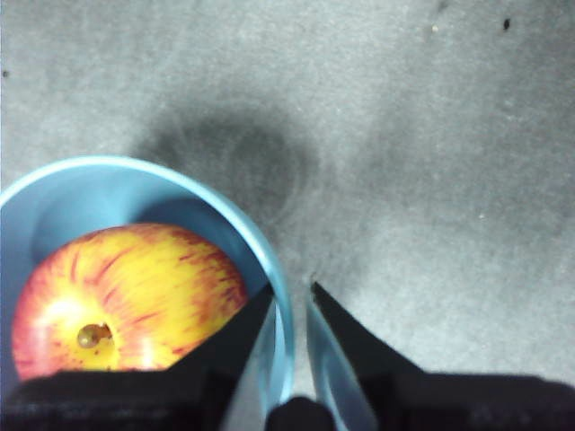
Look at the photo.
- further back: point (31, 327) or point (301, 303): point (301, 303)
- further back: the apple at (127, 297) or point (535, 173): point (535, 173)
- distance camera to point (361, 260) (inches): 7
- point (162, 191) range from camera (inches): 6
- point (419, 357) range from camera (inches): 7
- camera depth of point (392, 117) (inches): 6
